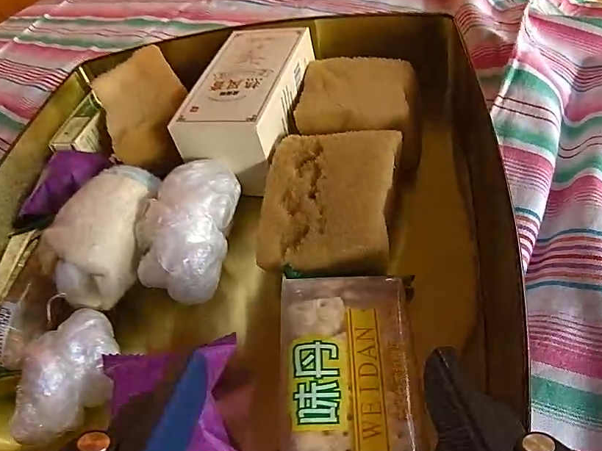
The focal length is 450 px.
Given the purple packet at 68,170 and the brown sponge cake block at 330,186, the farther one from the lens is the purple packet.
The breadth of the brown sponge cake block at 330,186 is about 5.6 cm.
